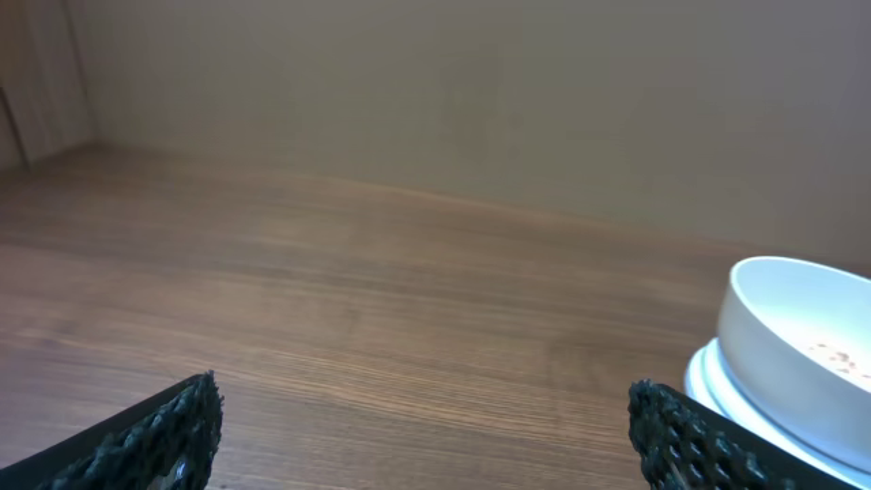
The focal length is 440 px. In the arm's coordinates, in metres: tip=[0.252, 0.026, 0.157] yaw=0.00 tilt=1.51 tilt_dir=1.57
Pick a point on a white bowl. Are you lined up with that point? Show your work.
White bowl: at (796, 304)
Going straight down, the gripper lands: below the image
Offset right in the image ≈ 0.309 m
Offset up in the image ≈ 0.222 m
Image right, in the arm's axes = (cos(yaw), sin(yaw)) = (cos(0.00), sin(0.00)) = (1.000, 0.000)
Image up, in the arm's axes = (-sin(yaw), cos(yaw)) = (0.000, 1.000)
Move = offset right × image right + offset up × image up = 0.309 × (1.000, 0.000) + 0.222 × (0.000, 1.000) = (0.309, 0.222) m
New position = tip + move = (0.252, 0.026) + (0.309, 0.222) = (0.561, 0.248) m
Length of the move = √(0.309² + 0.222²) = 0.380 m
Lined up (within 0.02 m)? 0.380 ≥ 0.02, so no
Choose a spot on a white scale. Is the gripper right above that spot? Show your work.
White scale: at (709, 387)
Going straight down, the gripper lands: below the image
Offset right in the image ≈ 0.218 m
Offset up in the image ≈ 0.160 m
Image right, in the arm's axes = (cos(yaw), sin(yaw)) = (cos(0.00), sin(0.00)) = (1.000, 0.000)
Image up, in the arm's axes = (-sin(yaw), cos(yaw)) = (0.000, 1.000)
Move = offset right × image right + offset up × image up = 0.218 × (1.000, 0.000) + 0.160 × (0.000, 1.000) = (0.218, 0.160) m
New position = tip + move = (0.252, 0.026) + (0.218, 0.160) = (0.470, 0.186) m
Length of the move = √(0.218² + 0.160²) = 0.270 m
Lined up (within 0.02 m)? 0.270 ≥ 0.02, so no
